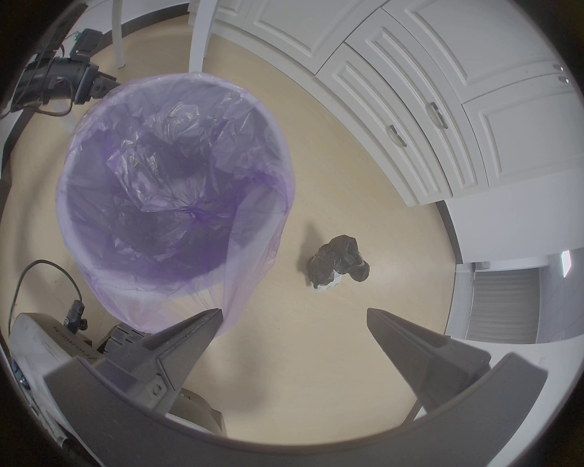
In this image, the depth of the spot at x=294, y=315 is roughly 39 cm.
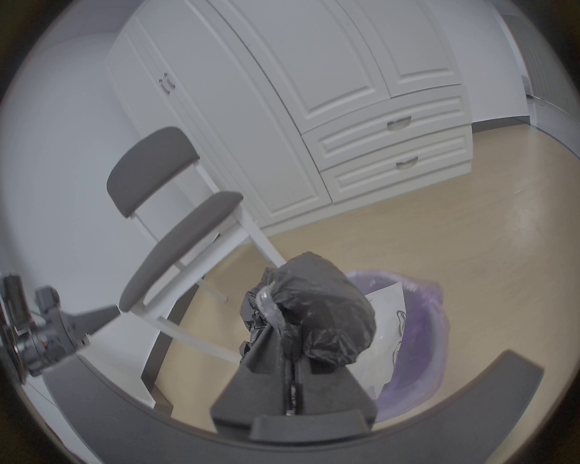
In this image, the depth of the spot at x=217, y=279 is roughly 94 cm.
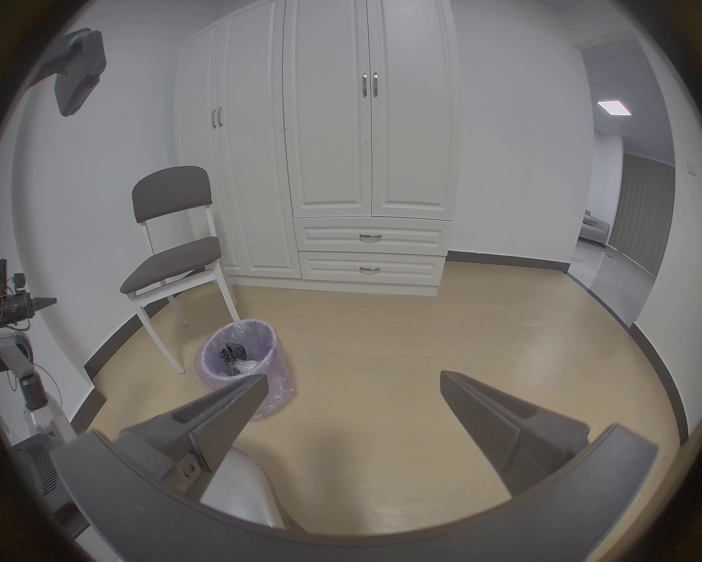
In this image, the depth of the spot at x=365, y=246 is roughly 95 cm.
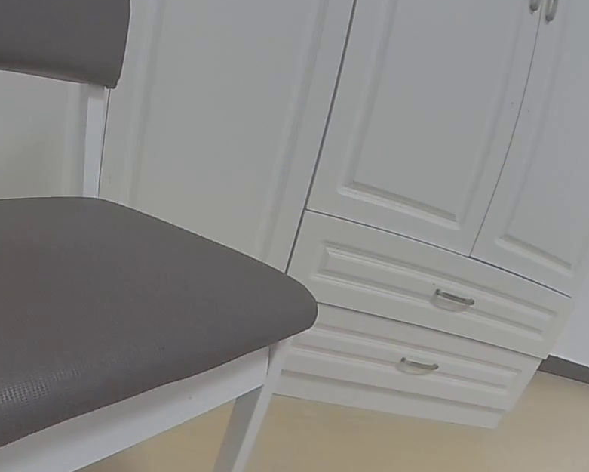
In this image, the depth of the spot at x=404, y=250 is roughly 86 cm.
